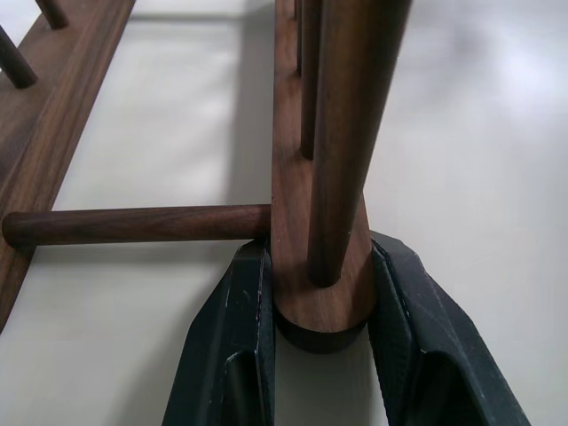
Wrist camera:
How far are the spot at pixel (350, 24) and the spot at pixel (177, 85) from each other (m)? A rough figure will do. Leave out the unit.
0.13
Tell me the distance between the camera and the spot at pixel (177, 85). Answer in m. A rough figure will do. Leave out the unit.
0.16
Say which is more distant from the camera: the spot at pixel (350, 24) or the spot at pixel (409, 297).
spot at pixel (409, 297)
